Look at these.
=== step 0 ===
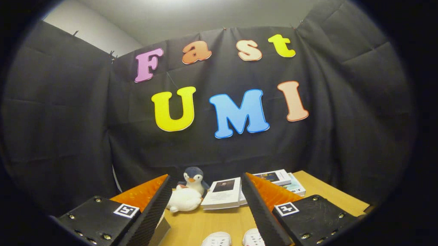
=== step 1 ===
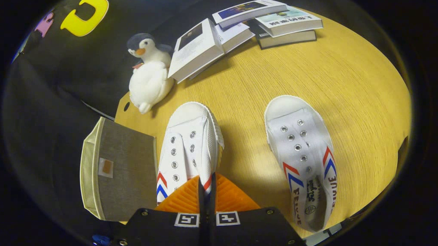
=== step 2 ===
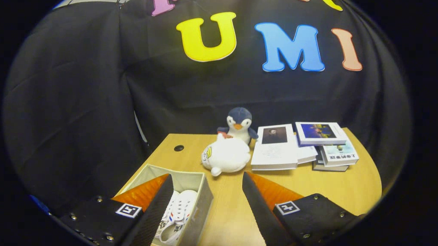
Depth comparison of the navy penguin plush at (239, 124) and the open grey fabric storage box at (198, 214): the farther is the navy penguin plush.
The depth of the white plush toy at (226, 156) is 19 inches.
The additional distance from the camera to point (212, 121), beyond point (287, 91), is 8 inches.
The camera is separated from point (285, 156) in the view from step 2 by 18 inches.
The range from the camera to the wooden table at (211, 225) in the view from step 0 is 16 inches.
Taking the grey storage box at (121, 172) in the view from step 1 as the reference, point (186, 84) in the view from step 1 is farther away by 7 inches.
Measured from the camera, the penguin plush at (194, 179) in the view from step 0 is 25 inches away.
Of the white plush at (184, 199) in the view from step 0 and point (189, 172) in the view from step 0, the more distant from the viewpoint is point (189, 172) in the view from step 0.
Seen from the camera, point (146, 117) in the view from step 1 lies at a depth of 18 inches.
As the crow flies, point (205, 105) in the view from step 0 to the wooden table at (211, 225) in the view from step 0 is 31 inches.
